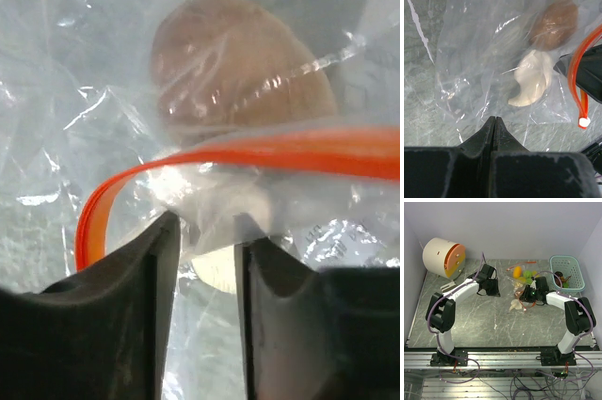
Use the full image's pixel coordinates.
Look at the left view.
Measured from the fingertips, the zip strip at (335, 153) is 53 millimetres away.
